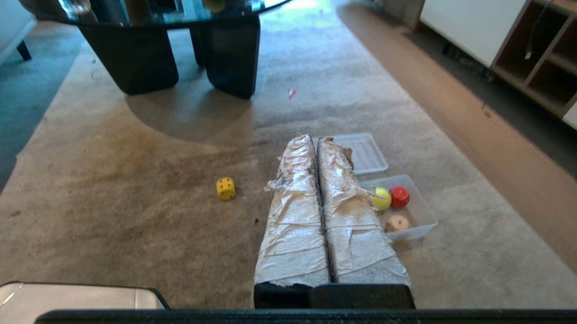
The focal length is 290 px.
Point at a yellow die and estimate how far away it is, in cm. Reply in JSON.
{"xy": [225, 183], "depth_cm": 86.6}
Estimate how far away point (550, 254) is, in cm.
80.3
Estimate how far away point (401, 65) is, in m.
1.504
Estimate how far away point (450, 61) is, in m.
1.554
